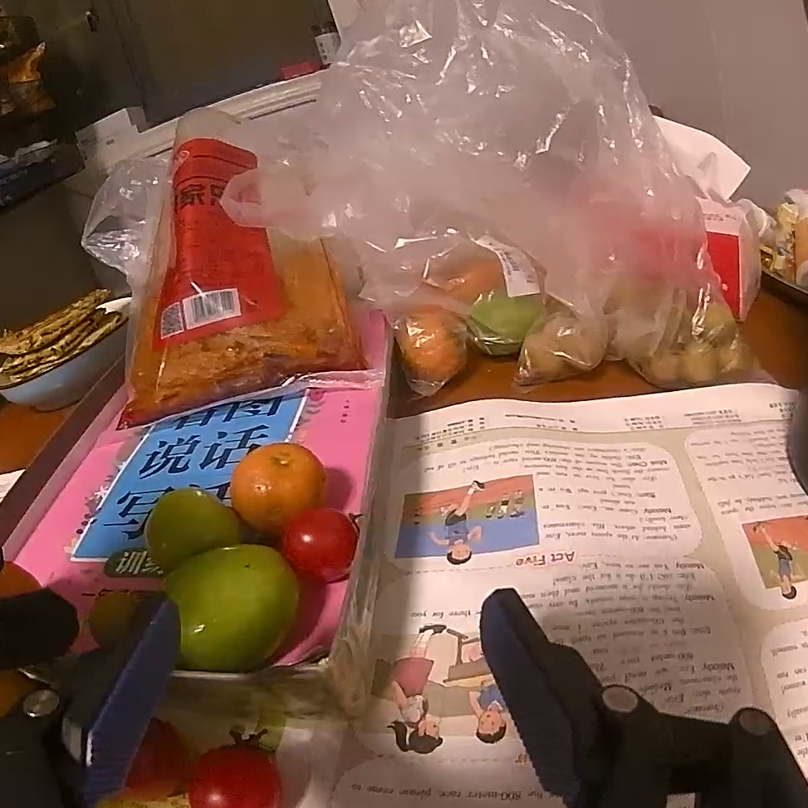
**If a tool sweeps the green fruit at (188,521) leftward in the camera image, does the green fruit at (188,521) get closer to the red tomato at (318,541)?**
No.

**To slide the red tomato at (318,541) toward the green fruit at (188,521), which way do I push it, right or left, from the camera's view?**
Left.

